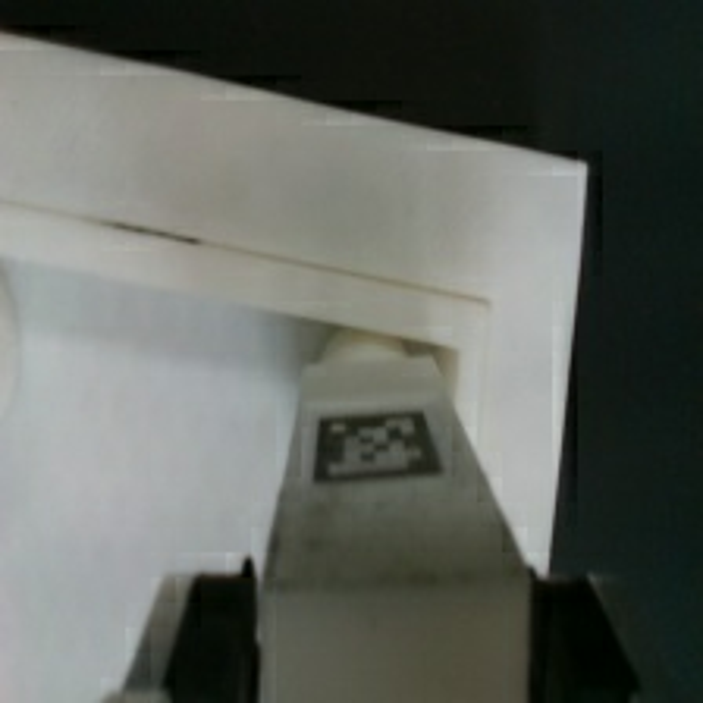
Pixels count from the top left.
Estimate the distance between the camera and the spot at column 23, row 550.
Options: 14.6cm | 27.8cm
Answer: 14.6cm
Out of the spot at column 133, row 145 and the spot at column 29, row 312, which is closer in?
Options: the spot at column 133, row 145 | the spot at column 29, row 312
Answer: the spot at column 133, row 145
Does the spot at column 315, row 211 appear deeper in the image than the spot at column 95, row 42?
Options: No | Yes
Answer: No
In this picture, how far from the camera is the spot at column 42, row 86?
Options: 6.9cm | 10.6cm
Answer: 10.6cm
how far the spot at column 152, row 205 from the spot at column 95, row 42
Options: 4.4cm | 2.1cm
Answer: 4.4cm
